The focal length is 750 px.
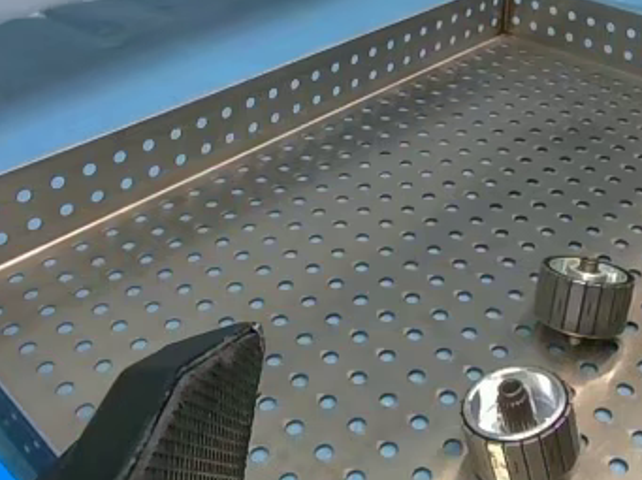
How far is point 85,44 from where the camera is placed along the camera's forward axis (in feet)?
1.761

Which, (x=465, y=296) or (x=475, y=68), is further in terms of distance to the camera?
(x=475, y=68)

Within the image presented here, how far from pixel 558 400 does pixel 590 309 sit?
4.8 centimetres

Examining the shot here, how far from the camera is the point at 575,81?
0.441 metres

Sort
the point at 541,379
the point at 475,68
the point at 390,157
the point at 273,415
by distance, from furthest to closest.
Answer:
the point at 475,68 > the point at 390,157 > the point at 273,415 > the point at 541,379

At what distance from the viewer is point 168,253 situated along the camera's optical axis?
0.331 meters

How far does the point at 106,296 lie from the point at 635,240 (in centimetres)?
22.3

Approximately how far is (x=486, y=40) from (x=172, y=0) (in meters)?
0.254

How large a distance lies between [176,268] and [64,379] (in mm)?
66

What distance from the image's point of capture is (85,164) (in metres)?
0.345

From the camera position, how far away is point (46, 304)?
0.310 metres

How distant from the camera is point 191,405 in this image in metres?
0.083

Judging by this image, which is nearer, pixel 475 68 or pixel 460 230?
pixel 460 230

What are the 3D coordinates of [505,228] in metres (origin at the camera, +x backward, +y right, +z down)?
(-0.326, 0.083, -0.005)

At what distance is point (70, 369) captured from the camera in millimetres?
279

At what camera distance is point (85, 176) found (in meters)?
0.346

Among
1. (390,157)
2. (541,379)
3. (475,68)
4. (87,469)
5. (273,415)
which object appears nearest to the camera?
(87,469)

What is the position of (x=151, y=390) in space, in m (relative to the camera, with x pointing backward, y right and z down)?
(-0.083, -0.018, 0.016)

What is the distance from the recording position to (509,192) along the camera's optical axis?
35.0cm

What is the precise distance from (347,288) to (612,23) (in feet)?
0.877

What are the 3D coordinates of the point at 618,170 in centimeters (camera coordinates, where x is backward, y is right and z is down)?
(-35.7, 14.9, -3.5)

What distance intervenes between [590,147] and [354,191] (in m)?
0.128

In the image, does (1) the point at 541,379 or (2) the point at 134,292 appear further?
(2) the point at 134,292
